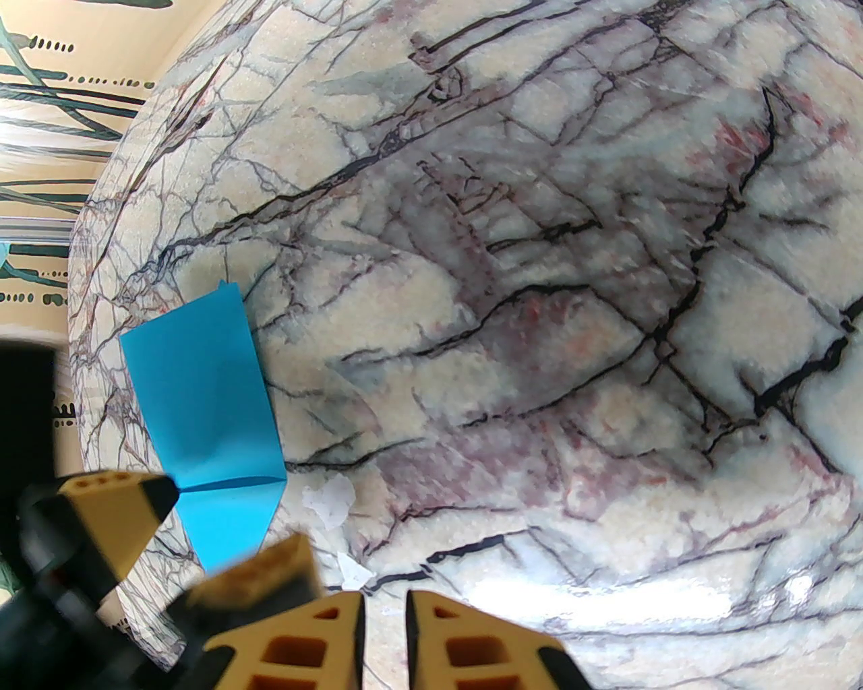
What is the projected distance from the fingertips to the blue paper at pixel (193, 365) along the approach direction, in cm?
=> About 13.7 centimeters along the axis.
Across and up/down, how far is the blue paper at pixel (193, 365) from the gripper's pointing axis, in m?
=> Shift 0.107 meters to the left and 0.025 meters down.
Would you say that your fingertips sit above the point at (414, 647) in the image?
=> Yes.
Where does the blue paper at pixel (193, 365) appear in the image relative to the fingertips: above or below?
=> In the image, the blue paper at pixel (193, 365) is above the fingertips.
